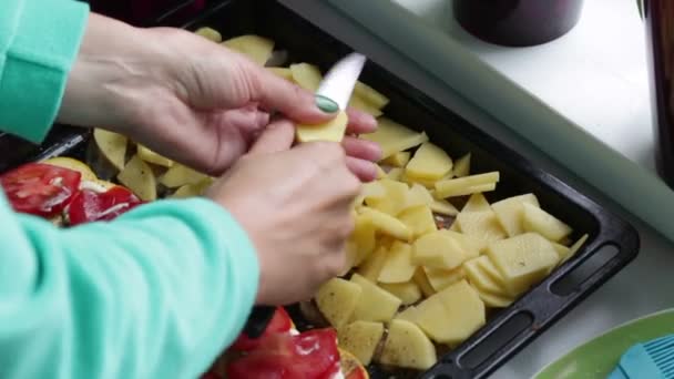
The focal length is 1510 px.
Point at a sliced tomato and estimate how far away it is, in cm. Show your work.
Position in the image: (101, 205)
Opposite edges: (68, 212), (138, 197)
Size in the image = sqrt((138 - 68)^2 + (212 - 197)^2) = 72 px
True size ≈ 5.0 cm
Depth = focal length * true size / size in the image = 1510 * 5.0 / 72 = 104.9 cm
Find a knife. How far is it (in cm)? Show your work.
Position in the image: (325, 132)
Opposite edges: (252, 336), (354, 52)
Size in the image = sqrt((354 - 252)^2 + (336 - 52)^2) = 302 px
True size ≈ 20.5 cm
Depth = focal length * true size / size in the image = 1510 * 20.5 / 302 = 102.5 cm
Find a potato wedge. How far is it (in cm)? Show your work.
Position in the image: (407, 347)
Opposite edges: (388, 334), (433, 364)
Size in the image = sqrt((433 - 388)^2 + (364 - 334)^2) = 54 px
True size ≈ 3.7 cm
Depth = focal length * true size / size in the image = 1510 * 3.7 / 54 = 103.5 cm
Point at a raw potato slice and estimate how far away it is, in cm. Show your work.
Position in the image: (451, 314)
Opposite edges: (421, 328), (481, 300)
Size in the image = sqrt((481 - 421)^2 + (328 - 300)^2) = 66 px
True size ≈ 4.5 cm
Depth = focal length * true size / size in the image = 1510 * 4.5 / 66 = 103.0 cm
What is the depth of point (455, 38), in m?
1.169
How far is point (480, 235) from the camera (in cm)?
107.9
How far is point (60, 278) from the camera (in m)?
0.758
